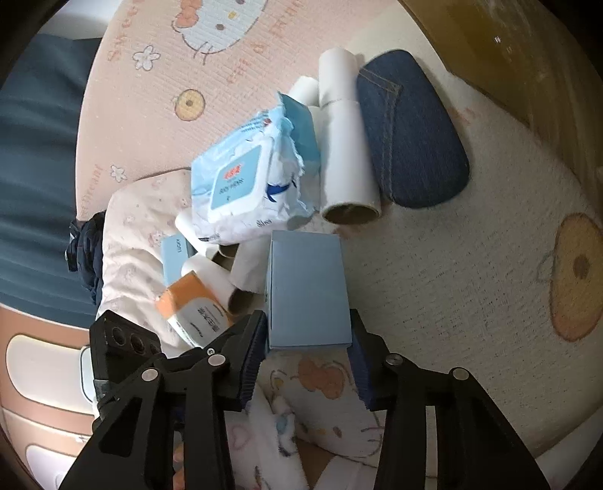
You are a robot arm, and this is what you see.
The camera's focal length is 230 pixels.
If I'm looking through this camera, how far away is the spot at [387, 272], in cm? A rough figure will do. That's 15 centimeters.
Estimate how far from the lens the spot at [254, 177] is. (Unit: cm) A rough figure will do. About 17 centimeters from the camera.
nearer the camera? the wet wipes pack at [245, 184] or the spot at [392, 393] It's the spot at [392, 393].
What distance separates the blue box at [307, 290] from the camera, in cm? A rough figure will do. Around 11 centimeters.
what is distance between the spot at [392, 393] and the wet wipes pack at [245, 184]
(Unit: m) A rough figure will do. Around 0.17 meters, point to point.
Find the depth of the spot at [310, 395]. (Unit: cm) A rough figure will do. Around 17 centimeters.
